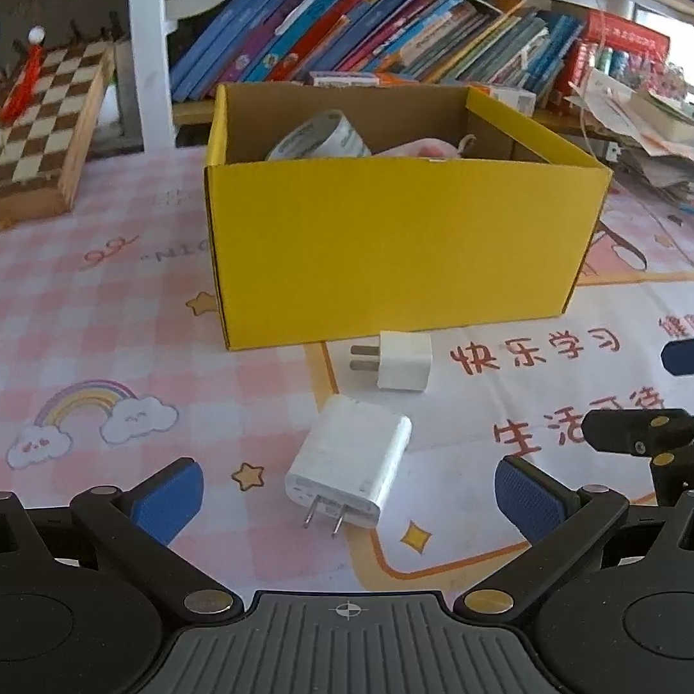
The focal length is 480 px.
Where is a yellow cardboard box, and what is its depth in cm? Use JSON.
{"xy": [401, 244], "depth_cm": 26.0}
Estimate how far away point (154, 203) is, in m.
0.434
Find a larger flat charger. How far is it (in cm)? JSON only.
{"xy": [349, 468], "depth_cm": 20.1}
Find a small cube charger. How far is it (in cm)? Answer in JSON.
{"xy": [404, 361], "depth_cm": 25.7}
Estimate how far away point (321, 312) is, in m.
0.281
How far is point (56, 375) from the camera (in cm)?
26.2
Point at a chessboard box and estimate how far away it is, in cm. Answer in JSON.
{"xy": [36, 148], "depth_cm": 39.7}
